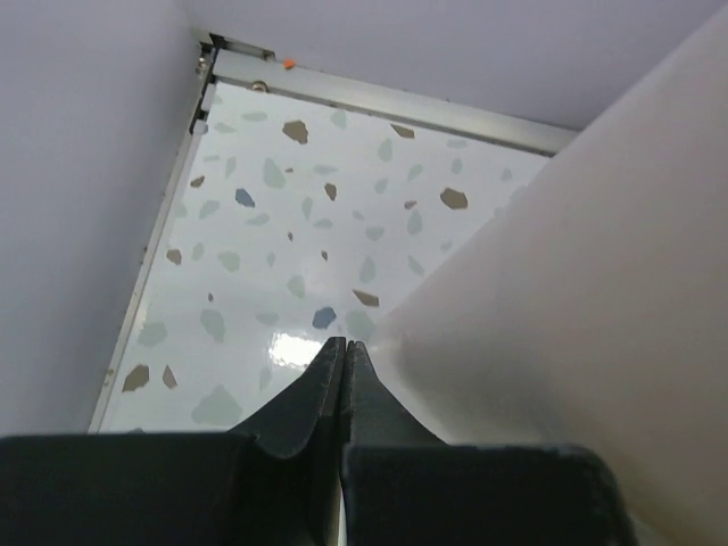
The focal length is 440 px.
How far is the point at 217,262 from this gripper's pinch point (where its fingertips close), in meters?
0.16

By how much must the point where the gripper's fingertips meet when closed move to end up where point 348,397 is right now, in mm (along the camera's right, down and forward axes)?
(3, 1, -54)

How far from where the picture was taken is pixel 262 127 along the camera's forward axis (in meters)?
0.30

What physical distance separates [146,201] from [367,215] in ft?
0.49

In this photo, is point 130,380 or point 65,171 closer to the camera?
point 65,171

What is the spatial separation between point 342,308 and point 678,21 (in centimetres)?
24.2

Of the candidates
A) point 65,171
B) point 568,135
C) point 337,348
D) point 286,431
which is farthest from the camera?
point 568,135

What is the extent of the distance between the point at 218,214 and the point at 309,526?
25.6cm

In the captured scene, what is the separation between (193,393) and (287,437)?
0.22 metres

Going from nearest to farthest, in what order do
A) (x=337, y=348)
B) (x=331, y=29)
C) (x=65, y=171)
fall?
(x=337, y=348)
(x=65, y=171)
(x=331, y=29)

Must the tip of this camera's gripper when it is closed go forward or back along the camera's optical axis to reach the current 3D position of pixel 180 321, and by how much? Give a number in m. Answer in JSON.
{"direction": "forward", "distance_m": 0.124}

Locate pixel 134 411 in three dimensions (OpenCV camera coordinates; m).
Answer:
(-0.140, 0.080, 0.260)

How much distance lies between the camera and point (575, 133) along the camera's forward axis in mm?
326

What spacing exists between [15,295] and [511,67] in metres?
0.31

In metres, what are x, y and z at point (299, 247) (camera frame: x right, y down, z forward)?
(-0.046, -0.019, 0.286)

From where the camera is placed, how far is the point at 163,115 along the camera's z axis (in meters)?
0.30

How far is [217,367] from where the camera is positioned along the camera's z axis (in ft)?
0.88

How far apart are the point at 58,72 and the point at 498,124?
0.885 feet

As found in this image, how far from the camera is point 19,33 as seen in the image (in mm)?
189

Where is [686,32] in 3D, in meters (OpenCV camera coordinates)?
(0.170, -0.132, 0.237)

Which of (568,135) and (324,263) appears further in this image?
(568,135)

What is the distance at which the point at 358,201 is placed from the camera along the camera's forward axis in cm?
29.4

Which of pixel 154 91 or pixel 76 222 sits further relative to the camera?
pixel 154 91

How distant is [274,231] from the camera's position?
28.7 centimetres

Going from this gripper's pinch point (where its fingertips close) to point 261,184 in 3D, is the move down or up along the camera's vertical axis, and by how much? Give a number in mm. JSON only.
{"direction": "up", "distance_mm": 85}

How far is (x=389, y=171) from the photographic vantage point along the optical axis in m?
0.30

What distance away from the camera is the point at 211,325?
0.27 m
